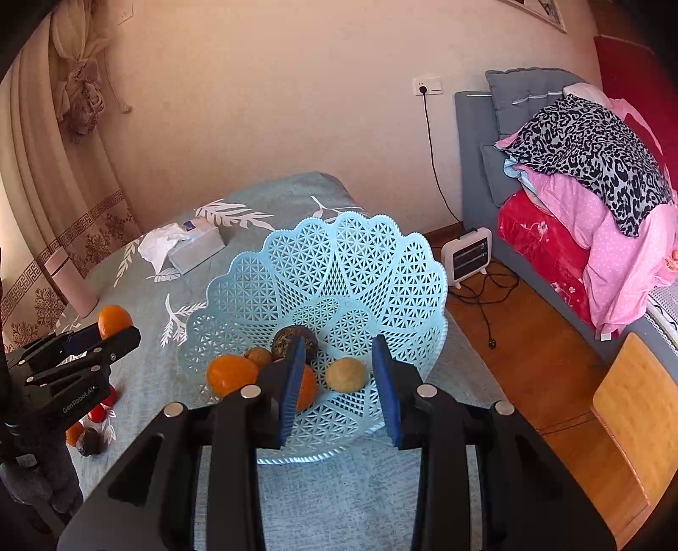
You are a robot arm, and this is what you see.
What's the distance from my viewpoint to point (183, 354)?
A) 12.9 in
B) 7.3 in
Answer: B
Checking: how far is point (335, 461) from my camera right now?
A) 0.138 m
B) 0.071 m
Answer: A
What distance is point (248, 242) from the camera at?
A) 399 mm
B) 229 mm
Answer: A
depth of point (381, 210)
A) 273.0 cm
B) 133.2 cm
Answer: B
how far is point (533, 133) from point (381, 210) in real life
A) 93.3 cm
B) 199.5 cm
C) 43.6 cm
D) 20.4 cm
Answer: A
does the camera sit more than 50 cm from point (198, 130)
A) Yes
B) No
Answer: A
